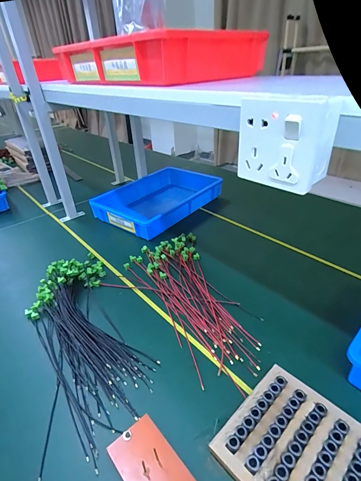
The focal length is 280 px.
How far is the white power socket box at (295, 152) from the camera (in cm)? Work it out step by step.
Edges: (239, 145), (333, 145)
Physical size ≈ 10.0 cm
Apparent size = 333 − 239 = 94 px
Distance from the camera = focal length × physical size / apparent size = 280 × 10.0 / 94 = 29.8 cm
